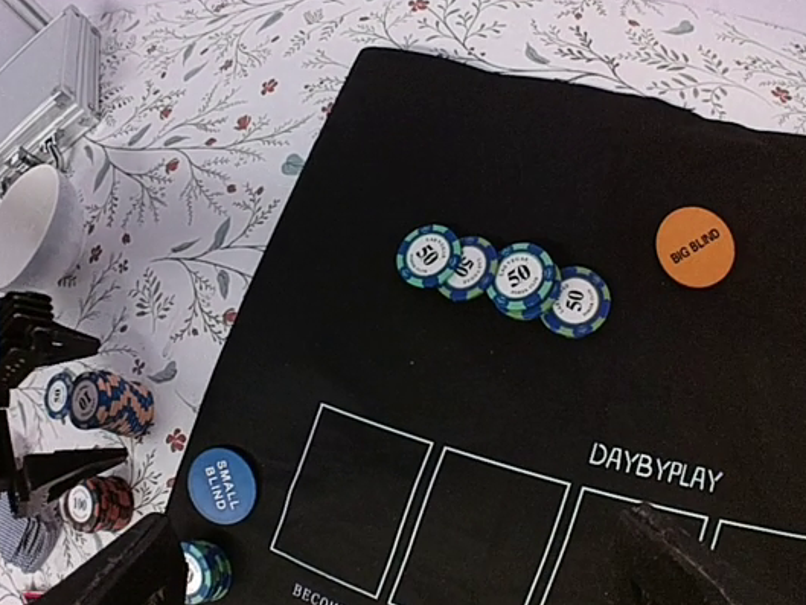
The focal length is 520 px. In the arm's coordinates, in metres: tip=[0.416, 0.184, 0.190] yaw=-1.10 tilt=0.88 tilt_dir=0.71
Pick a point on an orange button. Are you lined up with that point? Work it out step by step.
Orange button: pixel (695, 240)
Where the gripper would land if it went straight down: (494, 507)
Offset right in the image ≈ 0.131 m
Offset up in the image ≈ 0.131 m
Image right, in the arm's axes = (cos(yaw), sin(yaw)) = (cos(-1.10), sin(-1.10)) = (0.454, -0.891)
Image up, in the arm's axes = (-sin(yaw), cos(yaw)) = (0.891, 0.454)
Move = offset right · image right + offset up · image up = 0.131 · (0.454, -0.891) + 0.131 · (0.891, 0.454) = (0.176, -0.057) m
Target = tip + move = (0.416, 0.184) + (0.176, -0.057) = (0.592, 0.127) m
Length of the move = √(0.176² + (-0.057)²) = 0.185 m
Lined up (within 0.02 m)? 0.185 ≥ 0.02, so no
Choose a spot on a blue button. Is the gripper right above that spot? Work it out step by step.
Blue button: pixel (221, 476)
Where the gripper would land if it went straight down: (494, 507)
Offset right in the image ≈ -0.161 m
Offset up in the image ≈ 0.018 m
Image right, in the arm's axes = (cos(yaw), sin(yaw)) = (cos(-1.10), sin(-1.10)) = (0.454, -0.891)
Image up, in the arm's axes = (-sin(yaw), cos(yaw)) = (0.891, 0.454)
Move = offset right · image right + offset up · image up = -0.161 · (0.454, -0.891) + 0.018 · (0.891, 0.454) = (-0.057, 0.152) m
Target = tip + move = (0.416, 0.184) + (-0.057, 0.152) = (0.359, 0.336) m
Length of the move = √((-0.057)² + 0.152²) = 0.162 m
Lined up (within 0.02 m)? 0.162 ≥ 0.02, so no
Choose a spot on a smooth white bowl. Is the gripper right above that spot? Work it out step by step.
Smooth white bowl: pixel (34, 243)
Where the gripper would land if it went straight down: (494, 507)
Offset right in the image ≈ -0.343 m
Offset up in the image ≈ 0.188 m
Image right, in the arm's axes = (cos(yaw), sin(yaw)) = (cos(-1.10), sin(-1.10)) = (0.454, -0.891)
Image up, in the arm's axes = (-sin(yaw), cos(yaw)) = (0.891, 0.454)
Move = offset right · image right + offset up · image up = -0.343 · (0.454, -0.891) + 0.188 · (0.891, 0.454) = (0.012, 0.391) m
Target = tip + move = (0.416, 0.184) + (0.012, 0.391) = (0.428, 0.575) m
Length of the move = √(0.012² + 0.391²) = 0.391 m
Lined up (within 0.02 m)? 0.391 ≥ 0.02, so no
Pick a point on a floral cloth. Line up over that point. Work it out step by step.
Floral cloth: pixel (221, 87)
Where the gripper would land if it went straight down: (494, 507)
Offset right in the image ≈ -0.208 m
Offset up in the image ≈ 0.347 m
Image right, in the arm's axes = (cos(yaw), sin(yaw)) = (cos(-1.10), sin(-1.10)) = (0.454, -0.891)
Image up, in the arm's axes = (-sin(yaw), cos(yaw)) = (0.891, 0.454)
Move = offset right · image right + offset up · image up = -0.208 · (0.454, -0.891) + 0.347 · (0.891, 0.454) = (0.215, 0.343) m
Target = tip + move = (0.416, 0.184) + (0.215, 0.343) = (0.631, 0.527) m
Length of the move = √(0.215² + 0.343²) = 0.405 m
Lined up already (within 0.02 m)? 0.405 ≥ 0.02, so no
